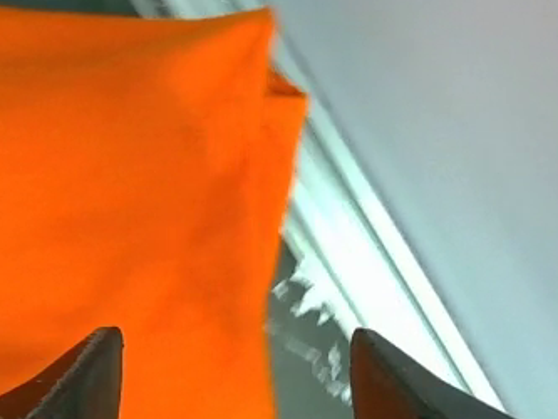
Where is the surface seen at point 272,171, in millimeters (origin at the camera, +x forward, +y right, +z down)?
(252, -3, -14)

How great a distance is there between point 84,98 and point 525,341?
0.587 ft

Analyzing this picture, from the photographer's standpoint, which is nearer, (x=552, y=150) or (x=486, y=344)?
(x=552, y=150)

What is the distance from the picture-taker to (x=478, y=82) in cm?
18.7

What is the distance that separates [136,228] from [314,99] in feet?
0.281

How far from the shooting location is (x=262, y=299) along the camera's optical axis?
0.822ft

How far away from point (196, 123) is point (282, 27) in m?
0.050

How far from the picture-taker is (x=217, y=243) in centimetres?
24.4

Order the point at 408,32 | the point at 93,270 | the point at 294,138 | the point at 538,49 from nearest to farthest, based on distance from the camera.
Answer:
the point at 538,49, the point at 408,32, the point at 93,270, the point at 294,138

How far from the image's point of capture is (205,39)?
24.0 cm

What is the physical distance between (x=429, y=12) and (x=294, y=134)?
81mm

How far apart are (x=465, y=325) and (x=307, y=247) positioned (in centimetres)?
7.1

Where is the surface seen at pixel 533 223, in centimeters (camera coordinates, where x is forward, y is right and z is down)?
(20.0, 7.6, 0.4)

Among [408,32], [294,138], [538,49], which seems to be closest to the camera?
[538,49]

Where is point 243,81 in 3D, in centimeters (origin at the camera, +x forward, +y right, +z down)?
(24.5, -1.3, -4.7)

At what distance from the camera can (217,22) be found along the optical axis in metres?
0.242

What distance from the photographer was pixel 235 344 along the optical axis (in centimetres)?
24.5

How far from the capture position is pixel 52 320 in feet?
0.739

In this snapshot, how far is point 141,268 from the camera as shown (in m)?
0.236

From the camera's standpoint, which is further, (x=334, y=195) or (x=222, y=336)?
(x=334, y=195)

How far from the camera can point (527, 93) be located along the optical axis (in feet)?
0.572
